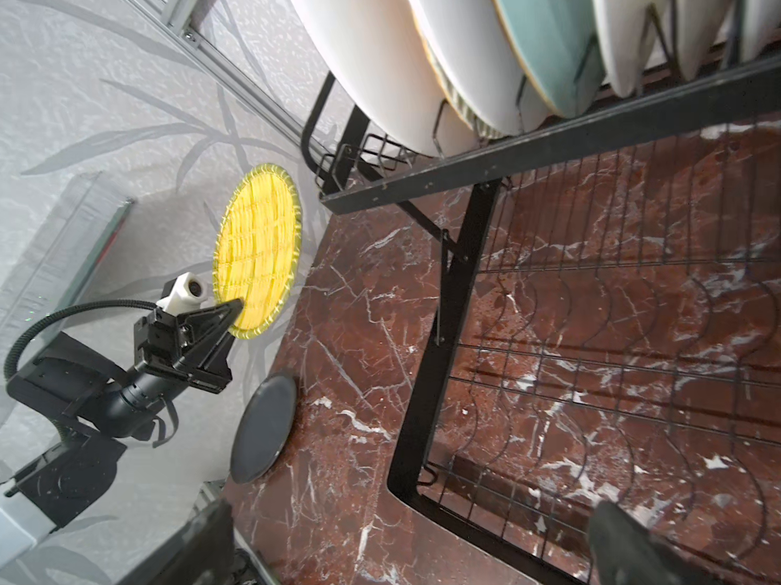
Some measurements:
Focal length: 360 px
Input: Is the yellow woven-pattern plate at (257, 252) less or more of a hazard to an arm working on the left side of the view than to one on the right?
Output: More
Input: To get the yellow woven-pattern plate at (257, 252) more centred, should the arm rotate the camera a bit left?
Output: Yes
